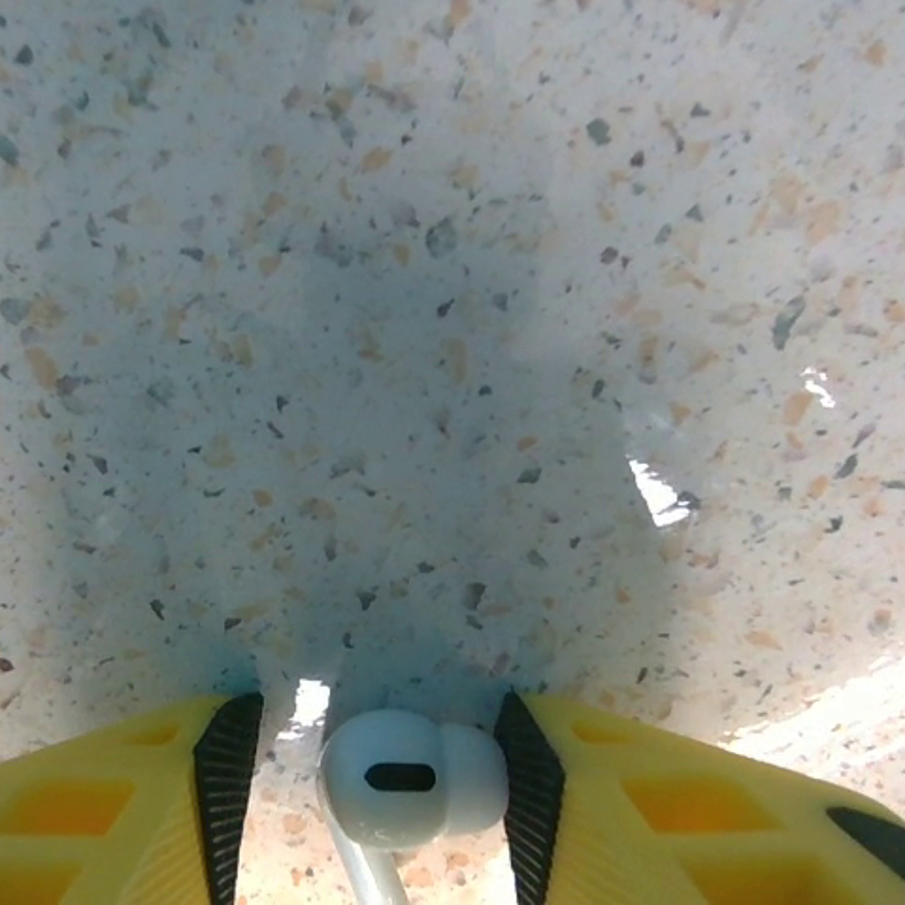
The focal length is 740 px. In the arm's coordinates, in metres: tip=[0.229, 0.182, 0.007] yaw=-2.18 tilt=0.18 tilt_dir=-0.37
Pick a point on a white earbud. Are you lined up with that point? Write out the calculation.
White earbud: pixel (402, 777)
Spot straight below the gripper: (373, 734)
Gap right in the picture ≈ 0.004 m
Gap up in the picture ≈ 0.003 m
Picture right, in the arm's axes = (cos(yaw), sin(yaw)) = (cos(-2.18), sin(-2.18)) = (-0.572, -0.820)
Picture up, in the arm's axes = (-sin(yaw), cos(yaw)) = (0.820, -0.572)
Move = gap right * picture right + gap up * picture up = 0.004 * (-0.572, -0.820) + 0.003 * (0.820, -0.572) = (0.000, -0.005) m
New position = tip + move = (0.229, 0.182) + (0.000, -0.005) = (0.229, 0.177) m
Distance to move = sqrt(0.000^2 + (-0.005)^2) = 0.005 m
Lined up (within 0.02 m)? 0.005 < 0.02, so yes
